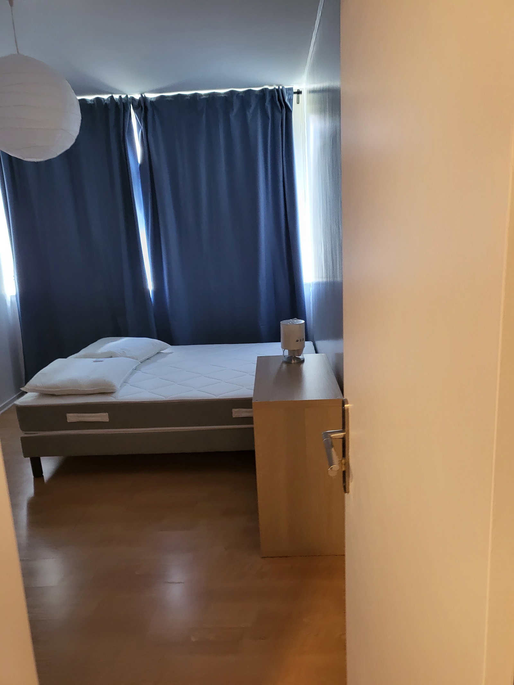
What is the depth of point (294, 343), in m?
2.739
